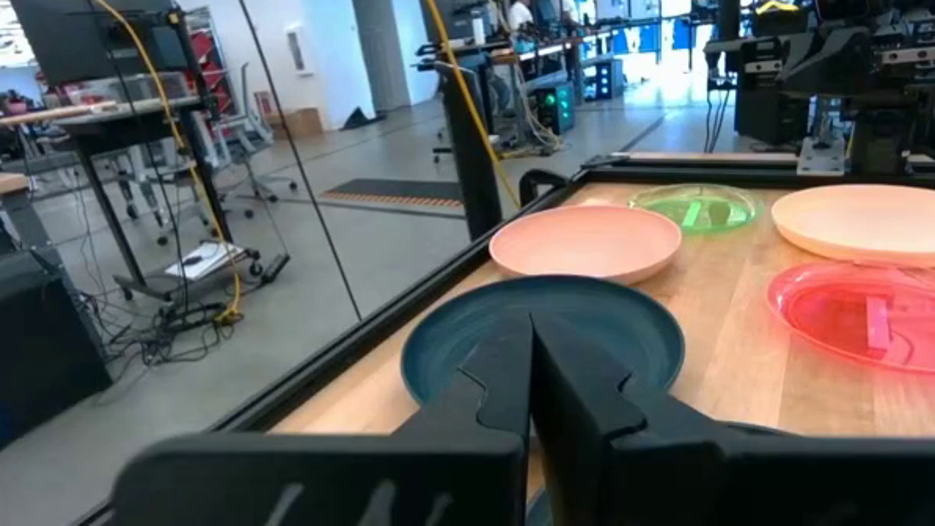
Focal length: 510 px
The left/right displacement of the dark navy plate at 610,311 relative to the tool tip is 9.3 cm to the right.
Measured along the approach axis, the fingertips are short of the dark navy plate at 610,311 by 27.1 cm.
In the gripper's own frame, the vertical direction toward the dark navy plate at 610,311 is down.
